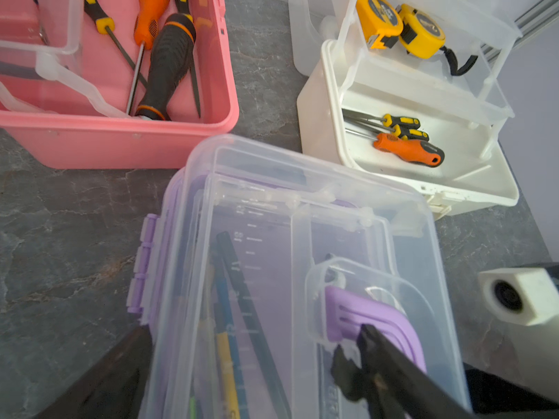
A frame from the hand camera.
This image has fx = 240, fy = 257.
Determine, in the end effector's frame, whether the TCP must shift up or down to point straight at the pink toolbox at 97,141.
up

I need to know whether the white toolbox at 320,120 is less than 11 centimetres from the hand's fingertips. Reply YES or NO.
NO

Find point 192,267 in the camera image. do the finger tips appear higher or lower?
lower

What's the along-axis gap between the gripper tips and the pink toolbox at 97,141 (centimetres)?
9.7 centimetres

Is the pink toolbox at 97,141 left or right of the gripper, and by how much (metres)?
left 0.101 metres

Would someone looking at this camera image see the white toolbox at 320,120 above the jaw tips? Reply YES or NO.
YES

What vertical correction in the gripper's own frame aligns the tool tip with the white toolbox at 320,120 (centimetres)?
up 5.3 centimetres

